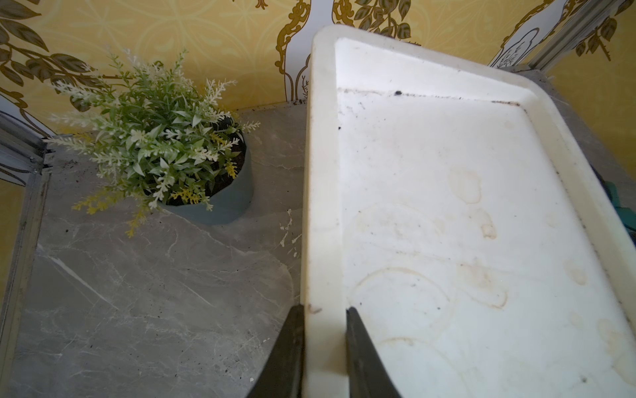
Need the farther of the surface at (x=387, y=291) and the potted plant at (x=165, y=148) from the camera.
the potted plant at (x=165, y=148)
